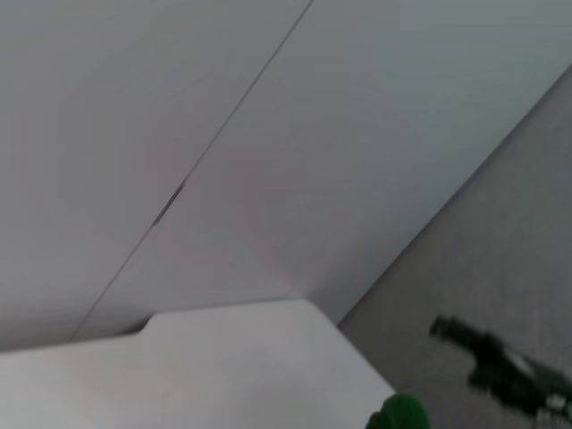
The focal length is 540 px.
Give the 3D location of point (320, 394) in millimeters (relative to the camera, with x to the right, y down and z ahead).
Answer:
(49, 214, 659)

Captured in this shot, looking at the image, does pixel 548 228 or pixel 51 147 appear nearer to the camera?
pixel 51 147

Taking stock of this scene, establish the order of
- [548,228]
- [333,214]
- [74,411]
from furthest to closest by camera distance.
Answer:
[548,228] > [333,214] > [74,411]

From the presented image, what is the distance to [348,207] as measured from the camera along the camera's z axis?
74.5 centimetres

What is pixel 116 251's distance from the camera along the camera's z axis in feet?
1.479

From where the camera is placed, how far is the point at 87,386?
1.419 ft

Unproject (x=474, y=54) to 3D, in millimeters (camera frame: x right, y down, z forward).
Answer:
(238, -200, 675)

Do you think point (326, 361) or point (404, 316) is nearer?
point (326, 361)

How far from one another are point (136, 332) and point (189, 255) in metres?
0.105

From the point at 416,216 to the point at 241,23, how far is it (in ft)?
2.329

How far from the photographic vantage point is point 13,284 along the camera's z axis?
1.297 feet

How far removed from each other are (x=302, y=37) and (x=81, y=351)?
0.314 meters

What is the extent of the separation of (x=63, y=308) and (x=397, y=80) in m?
0.398

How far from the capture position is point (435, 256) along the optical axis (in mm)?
1148

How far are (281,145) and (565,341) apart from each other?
0.804m

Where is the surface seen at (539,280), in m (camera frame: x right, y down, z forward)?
(0.497, 0.122, 1.054)

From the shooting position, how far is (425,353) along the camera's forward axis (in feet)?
3.802

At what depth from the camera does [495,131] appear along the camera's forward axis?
3.234 ft

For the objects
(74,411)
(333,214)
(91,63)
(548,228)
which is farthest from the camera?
(548,228)

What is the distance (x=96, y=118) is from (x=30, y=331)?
200 millimetres

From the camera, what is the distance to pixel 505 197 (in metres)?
1.084

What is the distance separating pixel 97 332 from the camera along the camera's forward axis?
1.684ft

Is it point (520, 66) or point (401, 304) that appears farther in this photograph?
point (401, 304)
